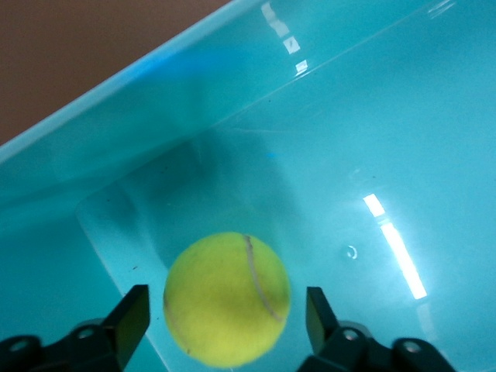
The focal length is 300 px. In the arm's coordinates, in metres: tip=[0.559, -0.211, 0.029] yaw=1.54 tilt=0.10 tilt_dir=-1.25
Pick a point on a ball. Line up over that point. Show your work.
Ball: at (226, 297)
Spot straight below the gripper: (230, 296)
Gap right in the picture ≈ 0.003 m
Gap up in the picture ≈ 0.014 m
Picture right, in the arm's axes = (cos(yaw), sin(yaw)) = (cos(1.54), sin(1.54)) = (0.031, 1.000)
Picture up, in the arm's axes = (-sin(yaw), cos(yaw)) = (-1.000, 0.031)
Move = gap right × picture right + gap up × picture up = 0.003 × (0.031, 1.000) + 0.014 × (-1.000, 0.031) = (-0.014, 0.003) m
New position = tip + move = (0.559, -0.211) + (-0.014, 0.003) = (0.545, -0.208) m
Distance to move = √((-0.014)² + 0.003²) = 0.014 m
Lined up before moving (within 0.02 m)? 0.014 < 0.02, so yes
